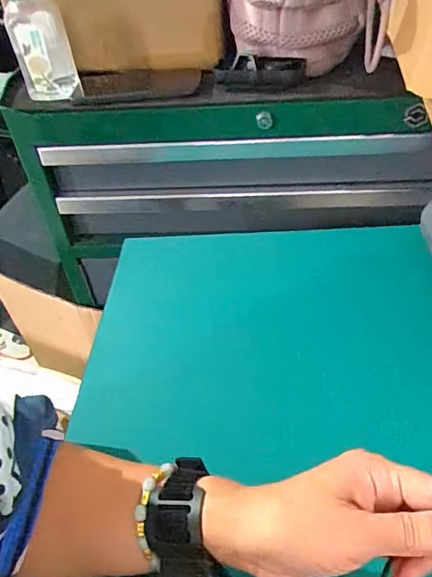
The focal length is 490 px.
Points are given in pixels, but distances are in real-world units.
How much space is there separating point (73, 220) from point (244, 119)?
0.991 ft

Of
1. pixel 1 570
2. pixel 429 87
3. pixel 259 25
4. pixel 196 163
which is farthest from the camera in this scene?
pixel 196 163

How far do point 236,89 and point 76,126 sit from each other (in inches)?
8.16

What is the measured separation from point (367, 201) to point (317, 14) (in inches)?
9.40

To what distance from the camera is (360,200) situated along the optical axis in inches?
25.56

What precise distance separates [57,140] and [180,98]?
17.0cm

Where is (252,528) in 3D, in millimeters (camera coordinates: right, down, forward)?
(19, 127, 261)

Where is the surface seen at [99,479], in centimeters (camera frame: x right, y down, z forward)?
(-7.4, 12.1, 31.5)

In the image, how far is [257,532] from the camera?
0.26 meters

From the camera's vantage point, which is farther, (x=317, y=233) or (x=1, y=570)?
(x=317, y=233)

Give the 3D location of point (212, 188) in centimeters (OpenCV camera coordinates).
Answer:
(-0.4, -13.7, 66.1)

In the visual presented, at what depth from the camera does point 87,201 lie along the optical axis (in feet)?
2.24

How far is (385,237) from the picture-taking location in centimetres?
56.4

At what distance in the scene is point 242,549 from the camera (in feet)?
0.86

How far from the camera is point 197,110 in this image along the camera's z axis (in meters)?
0.57

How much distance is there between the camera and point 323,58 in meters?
0.60

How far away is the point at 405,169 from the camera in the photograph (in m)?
0.62

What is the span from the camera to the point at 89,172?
64.8cm

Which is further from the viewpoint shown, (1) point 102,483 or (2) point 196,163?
(2) point 196,163

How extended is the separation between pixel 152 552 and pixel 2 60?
166.3 centimetres

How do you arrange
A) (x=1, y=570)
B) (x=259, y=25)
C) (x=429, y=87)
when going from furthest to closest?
(x=259, y=25) → (x=429, y=87) → (x=1, y=570)

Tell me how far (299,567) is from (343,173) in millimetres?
501

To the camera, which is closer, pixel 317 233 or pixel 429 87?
pixel 429 87
